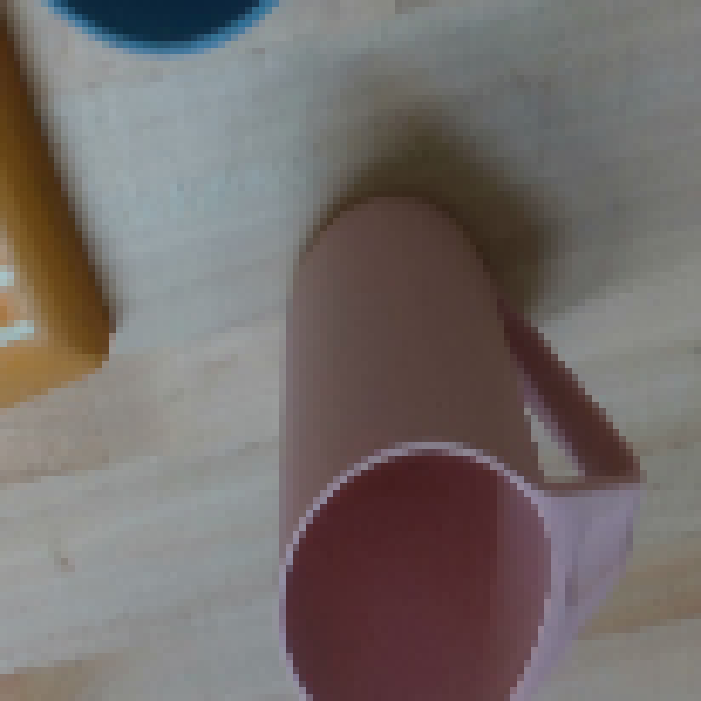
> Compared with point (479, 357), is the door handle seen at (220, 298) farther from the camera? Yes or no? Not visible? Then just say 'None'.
None
> At which pixel can you see a pink cup, and how far away, in mm? Not visible? Then just say 'None'.
(425, 486), 284 millimetres
> How far apart are point (3, 377) and point (670, 622) in real space, point to point? Reply in plain English.
It's about 271 millimetres.
